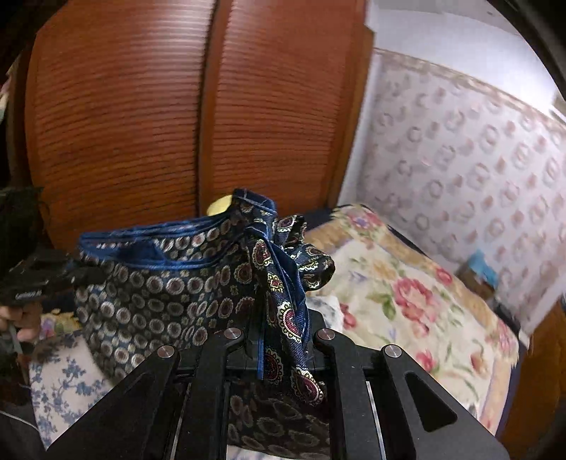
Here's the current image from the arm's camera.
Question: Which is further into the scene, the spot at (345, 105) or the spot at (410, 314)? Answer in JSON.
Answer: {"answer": "spot at (345, 105)"}

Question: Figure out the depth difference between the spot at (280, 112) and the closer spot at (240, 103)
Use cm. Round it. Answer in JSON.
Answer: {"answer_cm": 11}

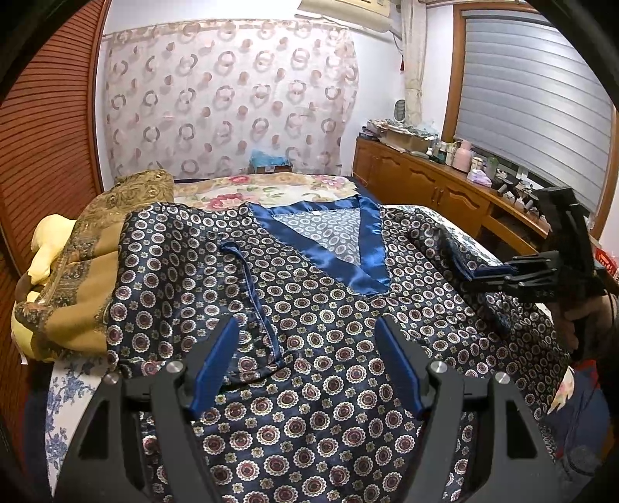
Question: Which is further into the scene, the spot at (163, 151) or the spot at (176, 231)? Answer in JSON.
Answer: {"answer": "spot at (163, 151)"}

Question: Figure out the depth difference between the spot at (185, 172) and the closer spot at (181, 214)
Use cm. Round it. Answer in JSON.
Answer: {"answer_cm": 151}

